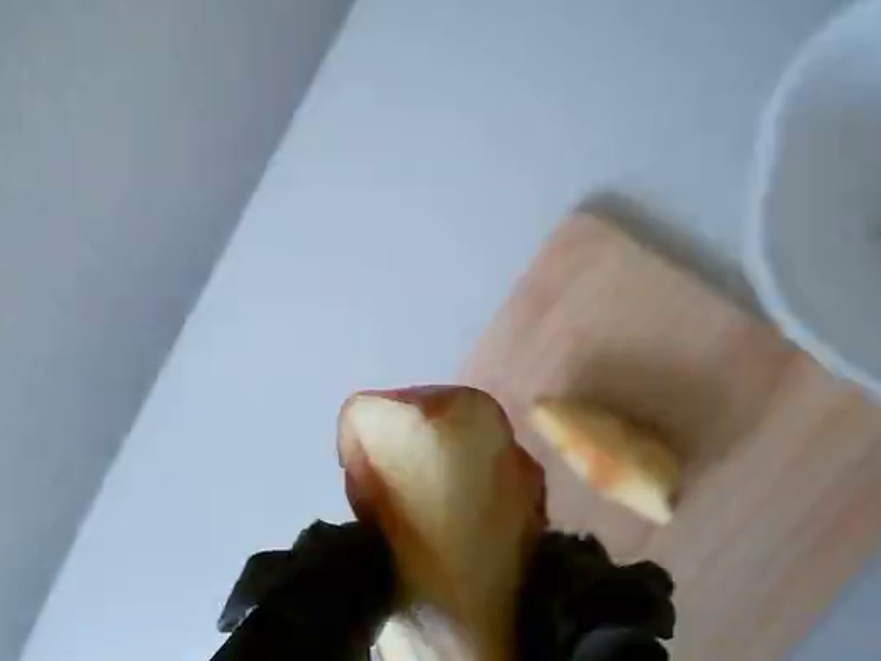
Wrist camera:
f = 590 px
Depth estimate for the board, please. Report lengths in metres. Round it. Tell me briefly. About 0.20 m from the camera.
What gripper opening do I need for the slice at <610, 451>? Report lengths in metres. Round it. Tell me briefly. Roughly 0.03 m.
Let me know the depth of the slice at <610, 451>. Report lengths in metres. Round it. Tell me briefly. I'd say 0.21 m.
